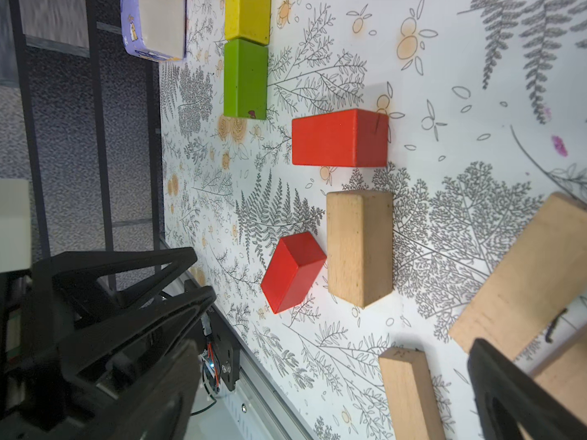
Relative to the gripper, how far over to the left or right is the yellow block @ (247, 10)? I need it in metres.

0.072 metres to the left

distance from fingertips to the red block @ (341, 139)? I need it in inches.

around 4.0 inches

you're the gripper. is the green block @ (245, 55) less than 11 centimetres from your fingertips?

nope

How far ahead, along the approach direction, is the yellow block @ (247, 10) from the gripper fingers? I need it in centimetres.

around 21.3 centimetres

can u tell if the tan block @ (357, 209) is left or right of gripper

right

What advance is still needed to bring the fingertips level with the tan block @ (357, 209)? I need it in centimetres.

around 6.9 centimetres

